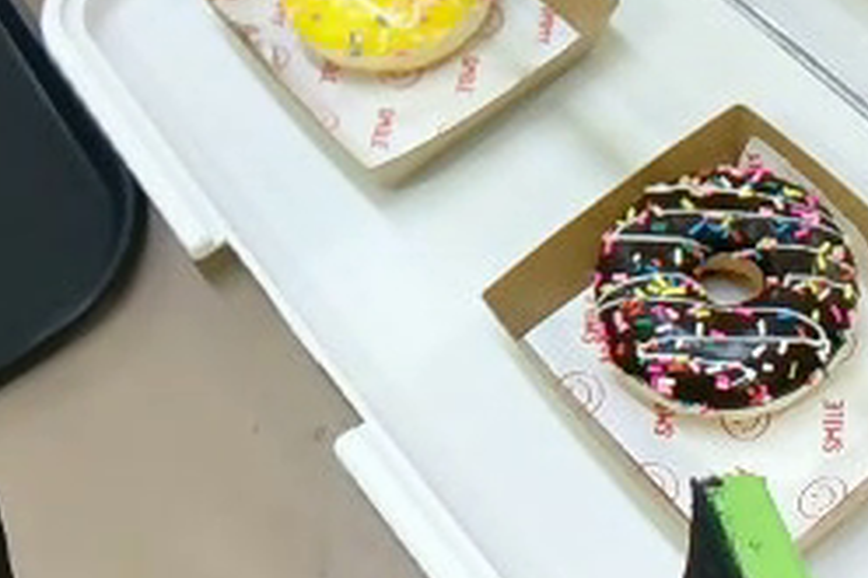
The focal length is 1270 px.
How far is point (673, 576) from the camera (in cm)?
40.6
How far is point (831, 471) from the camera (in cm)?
40.6
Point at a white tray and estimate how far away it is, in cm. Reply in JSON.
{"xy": [547, 548], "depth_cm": 41.7}
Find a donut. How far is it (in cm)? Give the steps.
Pixel: (743, 225)
Edges: (593, 289), (855, 289)
Size in pixels = 855 - 593 = 262 px
Real size ~ 9.2 cm
Depth = focal length * real size / size in pixels = 1270 * 9.2 / 262 = 44.6 cm
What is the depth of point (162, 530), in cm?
44.2
